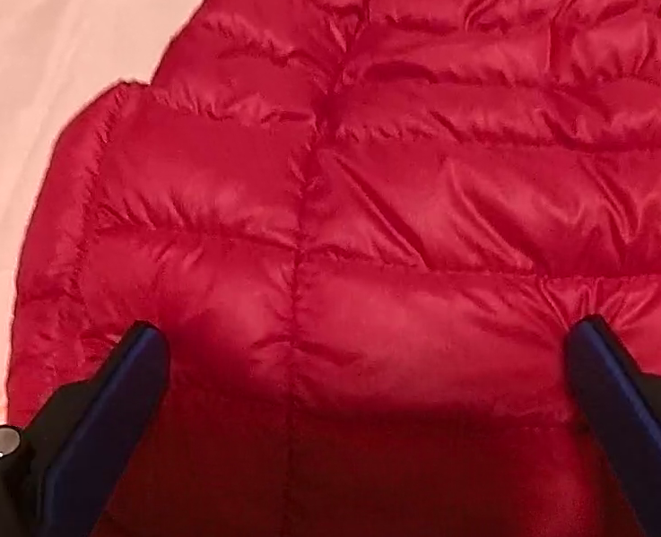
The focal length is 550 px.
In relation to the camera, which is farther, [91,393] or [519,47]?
[519,47]

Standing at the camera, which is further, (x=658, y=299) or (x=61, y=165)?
(x=61, y=165)

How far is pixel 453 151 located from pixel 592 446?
0.071 m

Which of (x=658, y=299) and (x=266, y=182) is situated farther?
(x=266, y=182)

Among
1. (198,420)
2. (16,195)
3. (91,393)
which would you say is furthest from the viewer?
(16,195)

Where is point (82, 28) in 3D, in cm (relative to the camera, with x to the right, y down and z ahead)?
(-14.4, -13.0, 27.1)

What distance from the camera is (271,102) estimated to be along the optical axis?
0.451ft

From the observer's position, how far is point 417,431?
0.104 meters

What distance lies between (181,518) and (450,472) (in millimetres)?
53

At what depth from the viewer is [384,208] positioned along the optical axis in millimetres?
114

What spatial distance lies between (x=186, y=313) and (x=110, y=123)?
7.3 centimetres

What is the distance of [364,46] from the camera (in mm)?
155

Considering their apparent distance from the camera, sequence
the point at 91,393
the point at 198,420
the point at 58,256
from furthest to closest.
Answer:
the point at 58,256, the point at 198,420, the point at 91,393

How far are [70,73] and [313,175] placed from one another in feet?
0.649

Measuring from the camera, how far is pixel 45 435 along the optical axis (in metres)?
0.078

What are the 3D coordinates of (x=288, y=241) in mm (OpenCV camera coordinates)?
(-9, -6, 115)

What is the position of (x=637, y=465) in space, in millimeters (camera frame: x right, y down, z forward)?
(48, 34, 76)

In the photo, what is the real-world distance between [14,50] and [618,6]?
0.992 ft

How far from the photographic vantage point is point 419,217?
11.2 centimetres

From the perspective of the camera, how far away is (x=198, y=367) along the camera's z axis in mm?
112

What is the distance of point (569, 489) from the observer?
3.75 inches

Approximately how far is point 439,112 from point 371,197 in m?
0.030

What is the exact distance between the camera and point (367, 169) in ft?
0.393
